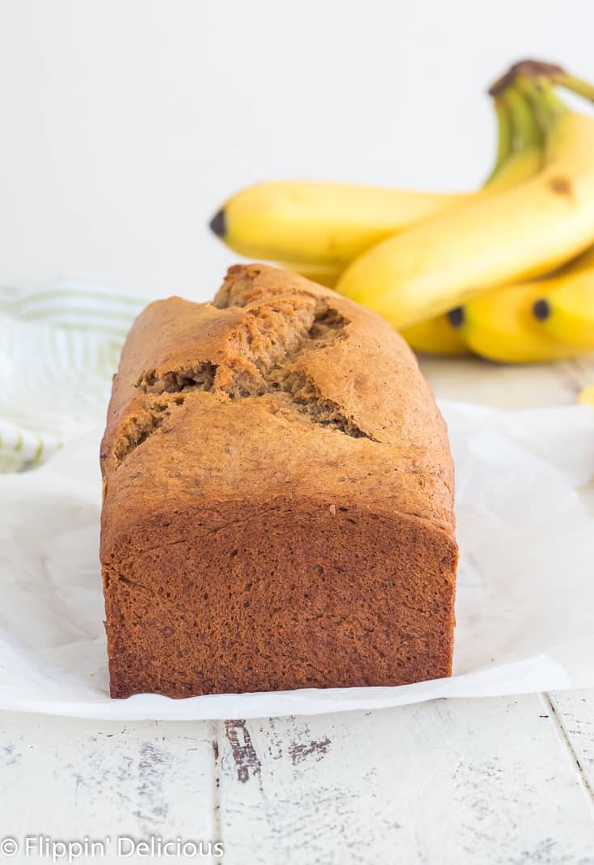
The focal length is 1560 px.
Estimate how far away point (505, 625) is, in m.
0.574
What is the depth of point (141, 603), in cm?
52.7
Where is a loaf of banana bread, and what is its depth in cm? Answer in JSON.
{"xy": [275, 497], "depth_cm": 52.2}
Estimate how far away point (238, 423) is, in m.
0.542
